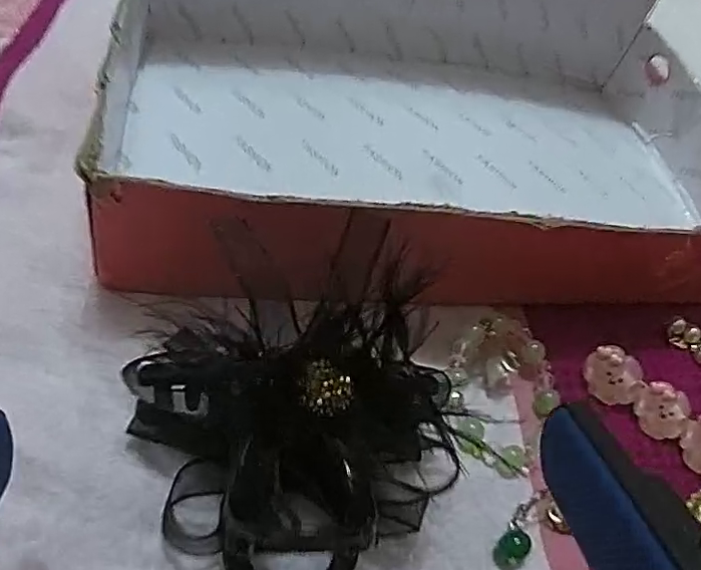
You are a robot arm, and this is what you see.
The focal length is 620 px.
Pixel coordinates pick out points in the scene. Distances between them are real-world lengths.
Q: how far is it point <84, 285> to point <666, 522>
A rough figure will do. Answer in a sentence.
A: Going straight from point <84, 285> to point <666, 522> covers 17cm.
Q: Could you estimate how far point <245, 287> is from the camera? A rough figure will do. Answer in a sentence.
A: Point <245, 287> lies at roughly 18cm from the camera.
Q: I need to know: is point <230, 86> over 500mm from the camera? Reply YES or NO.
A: NO
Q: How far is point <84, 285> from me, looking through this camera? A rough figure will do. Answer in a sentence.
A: In camera coordinates, point <84, 285> has a depth of 18cm.
